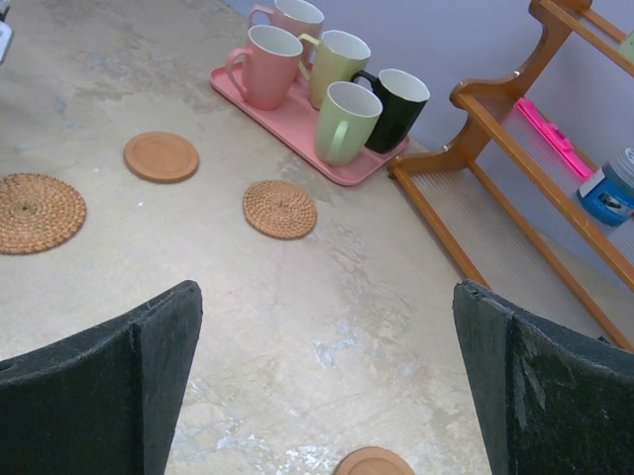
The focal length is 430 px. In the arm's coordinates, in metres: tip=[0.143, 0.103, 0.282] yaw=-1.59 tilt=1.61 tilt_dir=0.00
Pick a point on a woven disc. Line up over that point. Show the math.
Woven disc: at (22, 213)
Where the gripper would land: below the image
Error right in the image ≈ -0.250 m
Error up in the image ≈ 0.223 m
Image right, in the arm's axes = (cos(yaw), sin(yaw)) = (cos(-1.59), sin(-1.59)) = (-0.019, -1.000)
Image up, in the arm's axes = (-sin(yaw), cos(yaw)) = (1.000, -0.019)
Move = error right · image right + error up · image up = -0.250 · (-0.019, -1.000) + 0.223 · (1.000, -0.019) = (0.228, 0.246) m
Target = tip + move = (0.143, 0.103) + (0.228, 0.246) = (0.371, 0.349) m
Distance to move = √(0.228² + 0.246²) = 0.335 m
Lined up already (within 0.02 m)? 0.335 ≥ 0.02, so no
